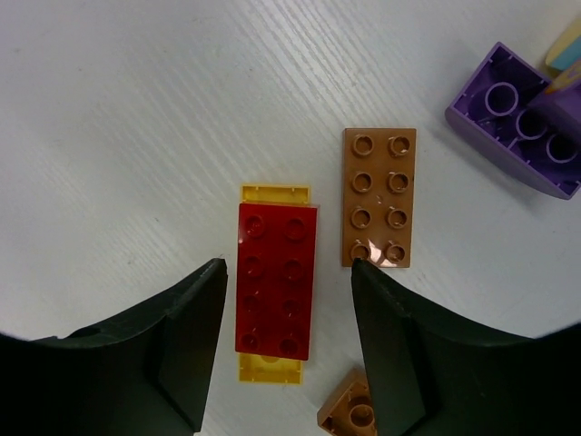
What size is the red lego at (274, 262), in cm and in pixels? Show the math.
Physical size: about 6.3 cm
Opposite edges: (269, 355), (278, 204)
Size in pixels = sqrt((278 - 269)^2 + (355 - 204)^2) = 151 px
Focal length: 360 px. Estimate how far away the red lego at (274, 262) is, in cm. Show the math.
Depth = focal length * physical size / size in pixels = 360 * 6.3 / 151 = 15.0 cm
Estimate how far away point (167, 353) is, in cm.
8.2
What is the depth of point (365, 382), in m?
0.17
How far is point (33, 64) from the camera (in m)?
0.17
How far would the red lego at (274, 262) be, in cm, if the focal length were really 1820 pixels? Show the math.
Depth = focal length * physical size / size in pixels = 1820 * 6.3 / 151 = 75.9 cm
